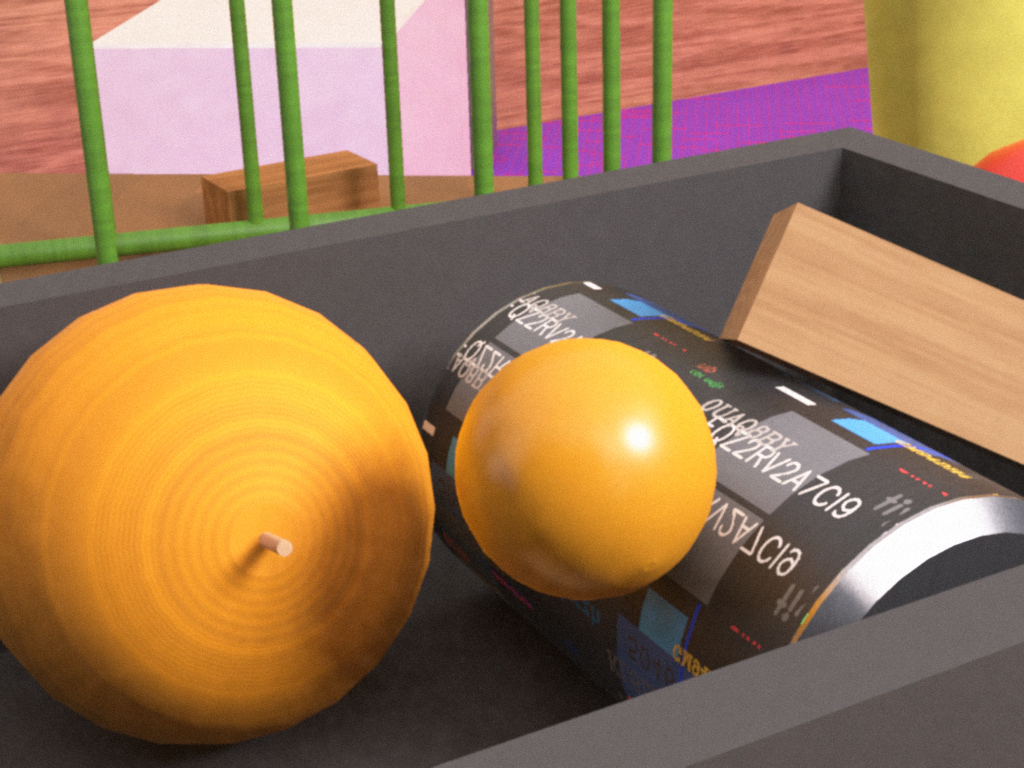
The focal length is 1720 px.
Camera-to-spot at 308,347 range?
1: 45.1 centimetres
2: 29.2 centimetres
2
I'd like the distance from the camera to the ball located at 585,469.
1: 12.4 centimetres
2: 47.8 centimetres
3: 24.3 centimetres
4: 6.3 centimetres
3
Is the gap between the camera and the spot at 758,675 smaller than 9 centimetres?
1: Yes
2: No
2
